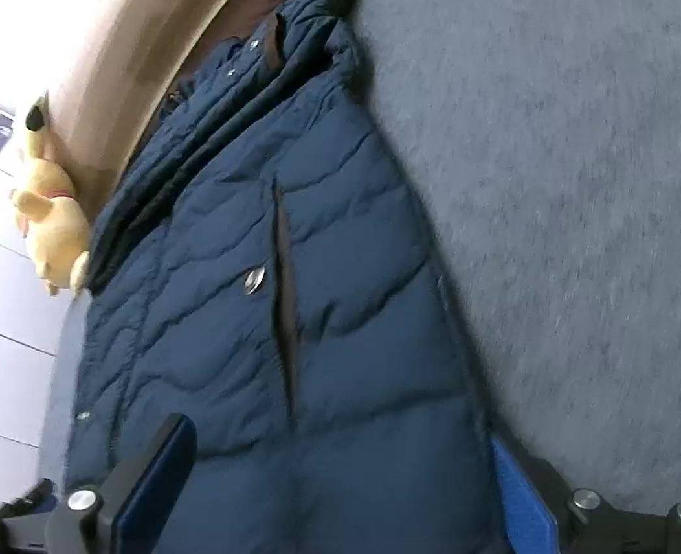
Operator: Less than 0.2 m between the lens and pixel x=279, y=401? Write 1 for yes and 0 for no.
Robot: 1
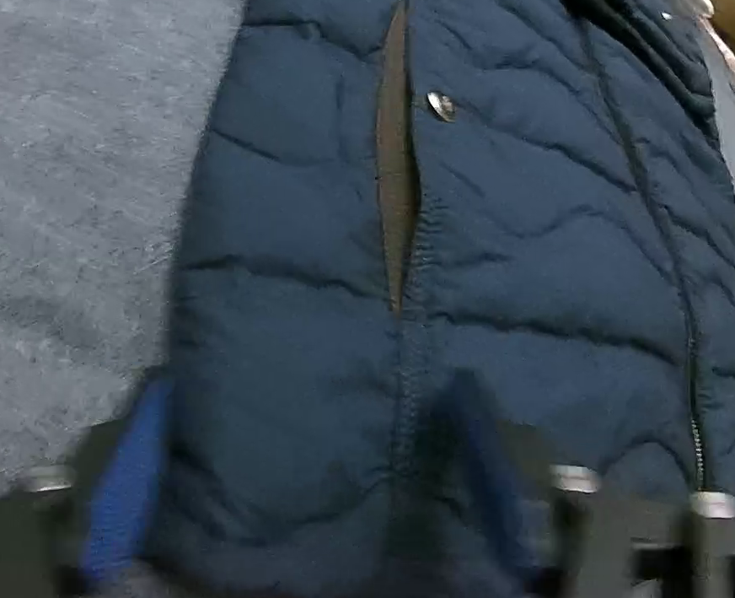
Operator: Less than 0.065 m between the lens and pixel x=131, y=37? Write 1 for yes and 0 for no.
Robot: 0
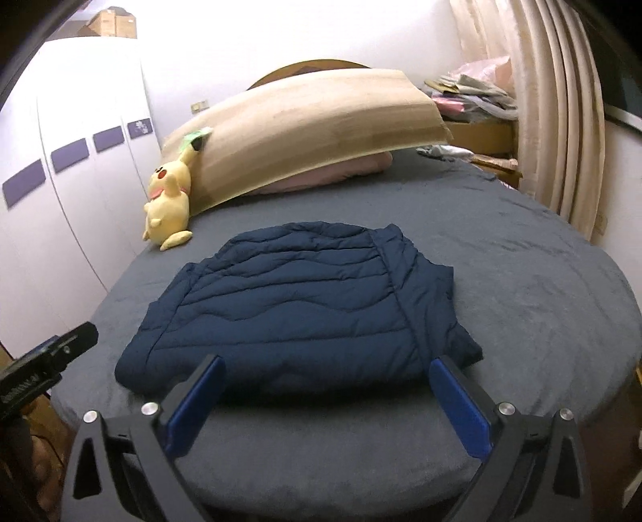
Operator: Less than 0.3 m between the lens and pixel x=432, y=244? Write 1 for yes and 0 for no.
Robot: 0
